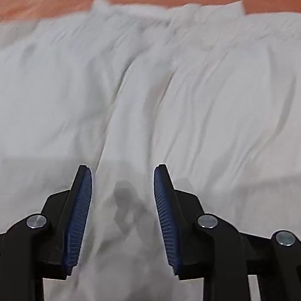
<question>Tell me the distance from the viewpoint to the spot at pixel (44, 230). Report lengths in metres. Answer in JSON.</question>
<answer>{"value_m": 0.073}</answer>
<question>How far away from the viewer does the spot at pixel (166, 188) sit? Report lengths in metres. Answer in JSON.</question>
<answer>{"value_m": 0.103}</answer>
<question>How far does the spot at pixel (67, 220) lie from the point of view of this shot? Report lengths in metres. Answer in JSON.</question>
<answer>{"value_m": 0.081}</answer>
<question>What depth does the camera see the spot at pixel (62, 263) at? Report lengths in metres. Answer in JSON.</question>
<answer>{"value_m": 0.066}</answer>
